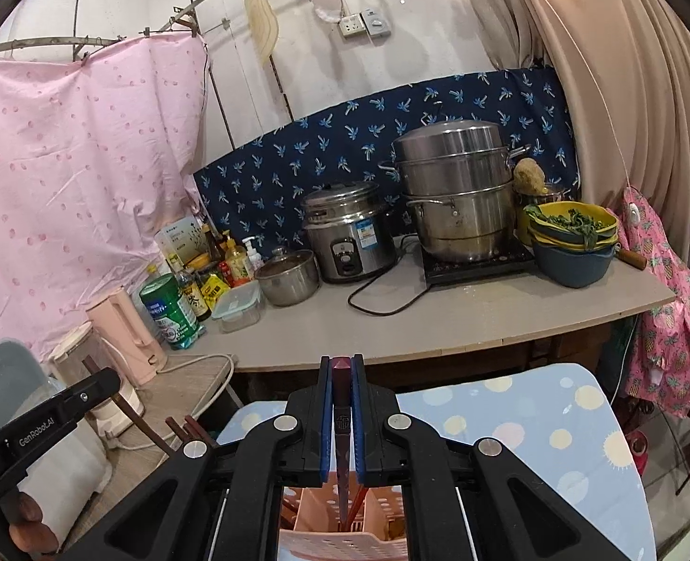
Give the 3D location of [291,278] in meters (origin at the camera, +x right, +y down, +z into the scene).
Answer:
(-0.149, -0.006, 0.807)

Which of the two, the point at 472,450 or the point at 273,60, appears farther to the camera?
the point at 273,60

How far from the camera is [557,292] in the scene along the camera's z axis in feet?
1.704

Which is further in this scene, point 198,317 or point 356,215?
point 198,317

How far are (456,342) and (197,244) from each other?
102.3 centimetres

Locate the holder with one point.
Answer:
[339,546]

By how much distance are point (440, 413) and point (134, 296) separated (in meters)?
0.917

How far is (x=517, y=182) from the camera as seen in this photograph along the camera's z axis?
66.7cm

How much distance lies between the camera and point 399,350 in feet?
1.736

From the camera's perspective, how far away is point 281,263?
82.9cm

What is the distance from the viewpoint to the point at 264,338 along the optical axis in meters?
0.710

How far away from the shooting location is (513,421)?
33.7cm

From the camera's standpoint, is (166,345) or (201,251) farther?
(201,251)

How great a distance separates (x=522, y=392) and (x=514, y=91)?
36.09 inches

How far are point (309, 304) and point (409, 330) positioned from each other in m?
0.330

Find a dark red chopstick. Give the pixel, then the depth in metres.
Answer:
(340, 377), 0.104 metres

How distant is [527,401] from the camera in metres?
0.359

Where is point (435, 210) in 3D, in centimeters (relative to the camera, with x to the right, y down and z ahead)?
(20.3, -15.9, 62.2)

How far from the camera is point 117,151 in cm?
70.7
